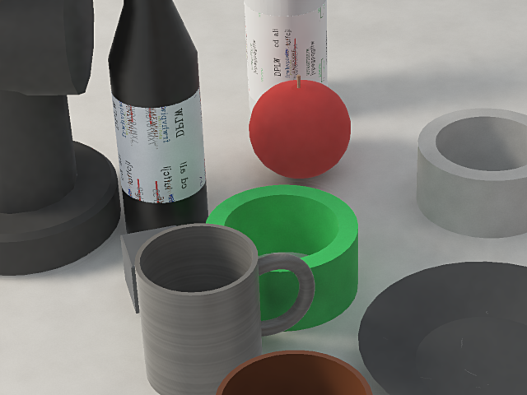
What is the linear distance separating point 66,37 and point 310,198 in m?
0.20

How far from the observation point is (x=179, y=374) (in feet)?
2.69

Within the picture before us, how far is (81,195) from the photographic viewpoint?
38.02 inches

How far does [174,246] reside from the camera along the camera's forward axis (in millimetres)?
846

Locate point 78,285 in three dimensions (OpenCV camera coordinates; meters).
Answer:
(-0.126, 0.060, 0.935)

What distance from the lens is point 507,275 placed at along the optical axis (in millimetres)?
897

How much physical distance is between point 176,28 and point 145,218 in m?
0.14

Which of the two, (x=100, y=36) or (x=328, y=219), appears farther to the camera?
(x=100, y=36)

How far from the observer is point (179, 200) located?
94.7 centimetres

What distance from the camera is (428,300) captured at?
88.8 cm

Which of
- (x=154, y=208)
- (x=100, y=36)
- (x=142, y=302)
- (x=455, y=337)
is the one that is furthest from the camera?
(x=100, y=36)

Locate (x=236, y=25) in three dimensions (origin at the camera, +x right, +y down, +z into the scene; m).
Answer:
(-0.025, -0.158, 1.262)

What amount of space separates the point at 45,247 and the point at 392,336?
0.25 metres

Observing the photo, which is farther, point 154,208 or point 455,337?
point 154,208

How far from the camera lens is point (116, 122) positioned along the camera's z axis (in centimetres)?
93.0

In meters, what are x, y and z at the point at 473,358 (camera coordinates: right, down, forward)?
(0.131, 0.100, 0.851)

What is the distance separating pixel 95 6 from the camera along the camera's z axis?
1308 mm

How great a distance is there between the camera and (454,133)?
3.327ft

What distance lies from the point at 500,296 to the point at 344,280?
102 millimetres

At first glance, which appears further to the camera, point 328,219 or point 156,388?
point 328,219

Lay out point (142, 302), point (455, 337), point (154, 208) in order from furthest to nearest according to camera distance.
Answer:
point (154, 208)
point (455, 337)
point (142, 302)

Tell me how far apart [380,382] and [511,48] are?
19.18 inches

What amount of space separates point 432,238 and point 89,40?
0.28 metres
